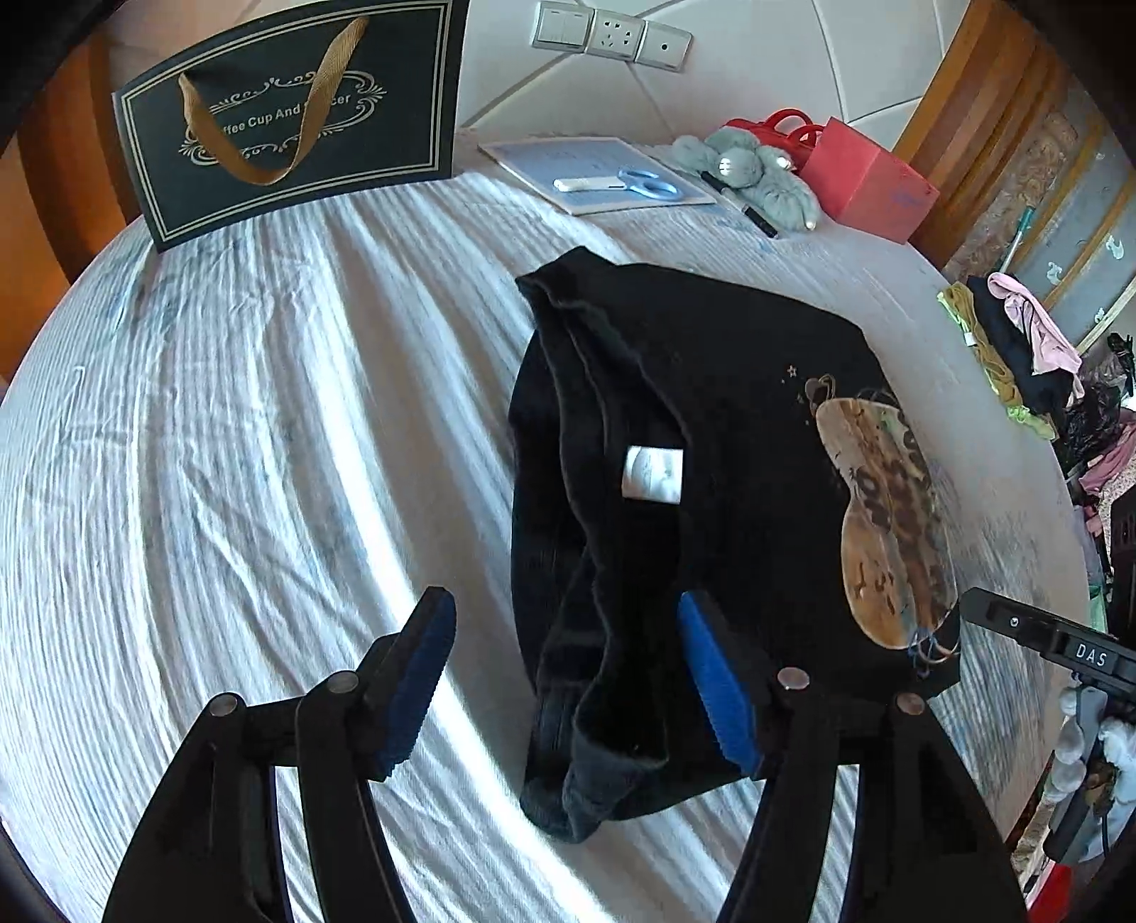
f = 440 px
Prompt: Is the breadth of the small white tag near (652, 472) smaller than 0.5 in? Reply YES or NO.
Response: NO

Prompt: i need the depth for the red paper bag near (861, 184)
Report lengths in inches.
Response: 15.7 in

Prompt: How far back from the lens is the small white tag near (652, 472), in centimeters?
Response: 17.7 cm

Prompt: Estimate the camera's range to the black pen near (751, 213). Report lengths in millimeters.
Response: 369 mm

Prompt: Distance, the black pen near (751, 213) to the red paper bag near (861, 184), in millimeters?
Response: 261 mm

